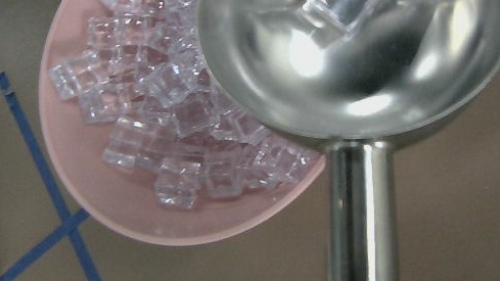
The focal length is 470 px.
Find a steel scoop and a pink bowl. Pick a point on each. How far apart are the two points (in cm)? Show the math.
Steel scoop: at (357, 95), depth ≈ 13.3 cm
Pink bowl: at (119, 197), depth ≈ 27.0 cm
Gap across the image ≈ 13.9 cm
Depth gap = 27.0 - 13.3 = 13.7 cm
Distance = sqrt(gap across the image^2 + depth gap^2) = sqrt(13.9^2 + 13.7^2) = 19.5 cm
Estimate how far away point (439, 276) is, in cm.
29.0
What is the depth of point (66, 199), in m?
0.377
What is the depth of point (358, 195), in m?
0.112
